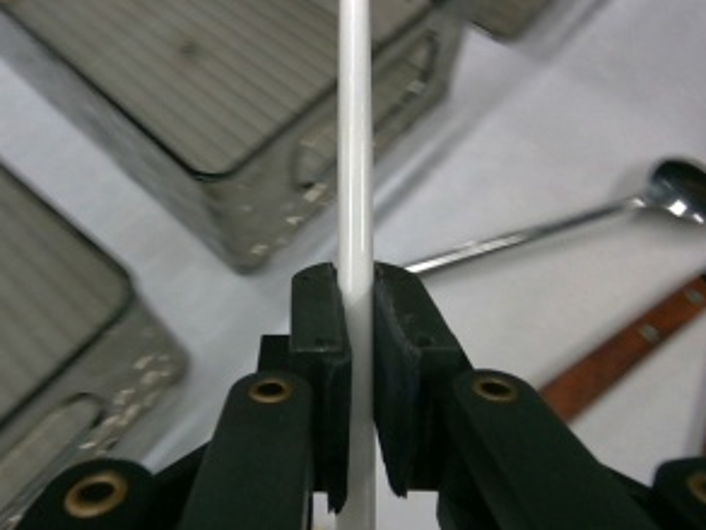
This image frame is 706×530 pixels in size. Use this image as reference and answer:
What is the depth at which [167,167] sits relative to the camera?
178mm

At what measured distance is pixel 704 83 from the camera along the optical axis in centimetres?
28.5

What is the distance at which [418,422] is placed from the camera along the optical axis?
7.6 cm

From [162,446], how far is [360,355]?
0.138m

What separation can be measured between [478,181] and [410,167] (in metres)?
0.033

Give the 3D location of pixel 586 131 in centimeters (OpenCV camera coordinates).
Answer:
(11.5, -6.6, 27.0)

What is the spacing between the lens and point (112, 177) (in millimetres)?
252

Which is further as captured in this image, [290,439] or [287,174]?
[287,174]

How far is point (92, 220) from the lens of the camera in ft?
0.791

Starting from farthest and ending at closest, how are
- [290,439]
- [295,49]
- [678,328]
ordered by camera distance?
[295,49]
[678,328]
[290,439]

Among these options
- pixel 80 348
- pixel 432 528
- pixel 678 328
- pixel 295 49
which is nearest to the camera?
pixel 80 348

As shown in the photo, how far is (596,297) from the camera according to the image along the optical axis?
0.758ft

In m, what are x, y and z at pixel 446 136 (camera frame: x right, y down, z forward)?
(0.046, -0.064, 0.267)

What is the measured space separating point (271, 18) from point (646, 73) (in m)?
0.205

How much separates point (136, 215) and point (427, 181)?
141 millimetres

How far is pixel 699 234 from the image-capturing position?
0.805 feet

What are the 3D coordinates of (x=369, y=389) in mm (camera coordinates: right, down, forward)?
(3, 22, 94)

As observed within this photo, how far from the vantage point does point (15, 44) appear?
0.222 meters

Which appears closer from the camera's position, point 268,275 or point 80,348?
point 80,348

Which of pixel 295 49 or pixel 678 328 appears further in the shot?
pixel 295 49

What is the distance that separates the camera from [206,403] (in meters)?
0.206

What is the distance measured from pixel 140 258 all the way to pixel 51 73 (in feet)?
0.283

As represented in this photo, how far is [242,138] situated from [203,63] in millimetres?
58
